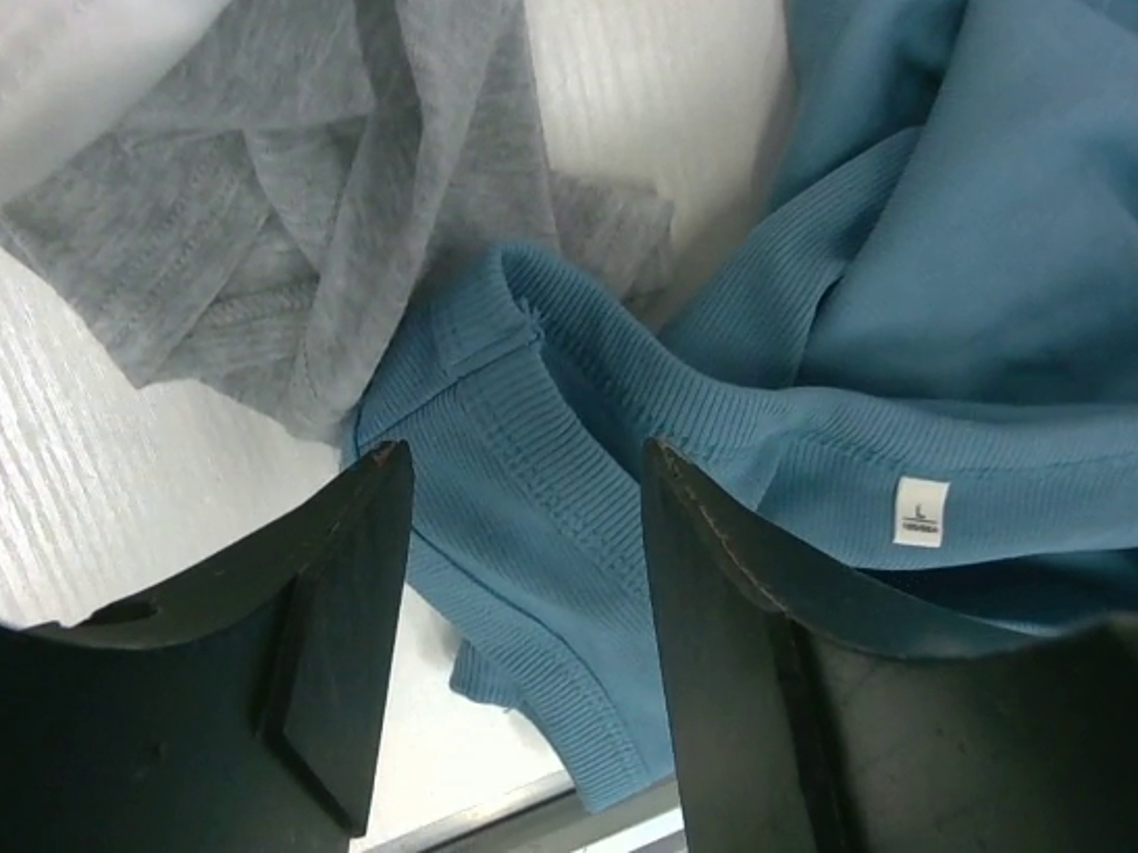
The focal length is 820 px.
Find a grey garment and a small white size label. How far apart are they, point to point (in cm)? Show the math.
Grey garment: pixel (338, 146), depth ≈ 16.2 cm
Small white size label: pixel (920, 500), depth ≈ 18.5 cm
Offset in the image plane ≈ 14.8 cm
Depth offset = 18.5 − 16.2 = 2.3 cm
Distance = √(offset in the image plane² + depth offset²) = √(14.8² + 2.3²) = 15.0 cm
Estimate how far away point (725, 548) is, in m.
0.093
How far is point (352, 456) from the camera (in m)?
0.189
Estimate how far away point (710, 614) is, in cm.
9.2
